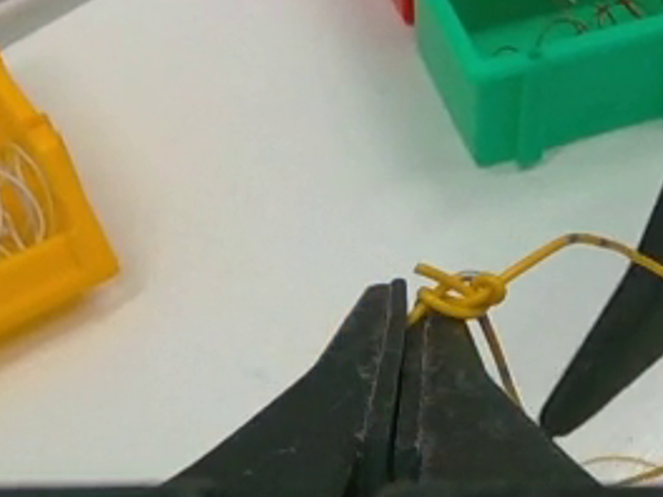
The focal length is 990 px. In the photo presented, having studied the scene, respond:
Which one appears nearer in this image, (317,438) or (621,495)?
(621,495)

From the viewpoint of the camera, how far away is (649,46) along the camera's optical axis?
46.8 cm

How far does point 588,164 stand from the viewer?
512mm

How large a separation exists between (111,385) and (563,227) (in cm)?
22.9

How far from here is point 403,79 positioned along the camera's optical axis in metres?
0.563

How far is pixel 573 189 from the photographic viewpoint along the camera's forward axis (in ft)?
1.648

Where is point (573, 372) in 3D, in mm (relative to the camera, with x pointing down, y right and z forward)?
(28, 55, 221)

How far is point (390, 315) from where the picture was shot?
0.129 m

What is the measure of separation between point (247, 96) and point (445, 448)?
494 mm

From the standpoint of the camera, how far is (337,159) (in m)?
0.530

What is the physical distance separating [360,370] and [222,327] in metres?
0.371

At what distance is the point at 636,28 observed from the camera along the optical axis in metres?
0.459

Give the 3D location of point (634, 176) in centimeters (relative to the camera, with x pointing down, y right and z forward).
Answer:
(-3.8, 16.0, 50.3)

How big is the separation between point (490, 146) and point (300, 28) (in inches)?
6.33

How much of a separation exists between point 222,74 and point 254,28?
42 mm

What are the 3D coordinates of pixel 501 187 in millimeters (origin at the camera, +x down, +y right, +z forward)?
(-32, 89, 508)

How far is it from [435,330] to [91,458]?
0.348 meters

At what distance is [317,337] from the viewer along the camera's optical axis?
465 millimetres

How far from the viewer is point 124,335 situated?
1.565 ft
